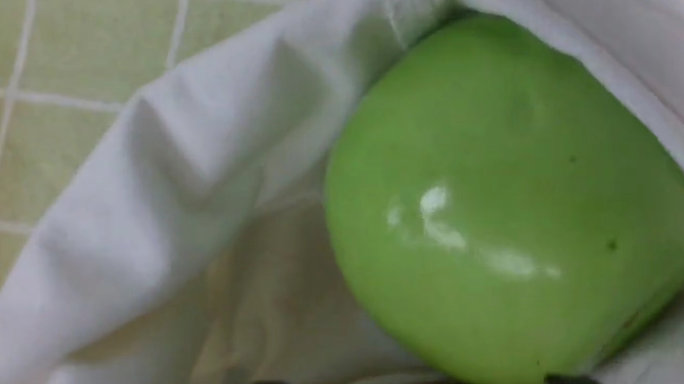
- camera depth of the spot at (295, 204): 25.5 cm
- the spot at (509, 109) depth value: 20.0 cm
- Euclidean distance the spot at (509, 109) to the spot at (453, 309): 4.4 cm
